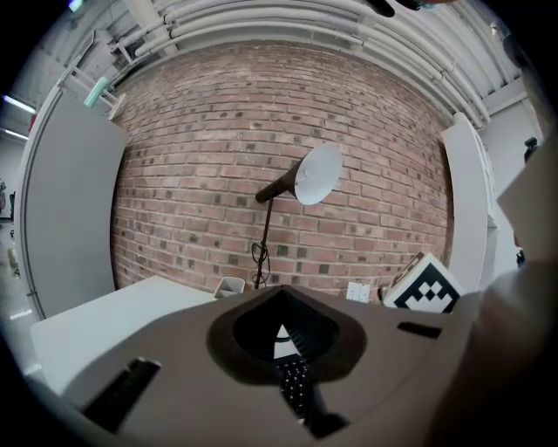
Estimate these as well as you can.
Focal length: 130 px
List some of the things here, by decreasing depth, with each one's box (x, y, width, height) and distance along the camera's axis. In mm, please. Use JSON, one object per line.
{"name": "small white container", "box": [214, 277, 31, 22], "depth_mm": 485}
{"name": "white power outlet", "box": [346, 282, 24, 21], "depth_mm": 457}
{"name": "desk lamp", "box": [252, 143, 91, 146], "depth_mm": 329}

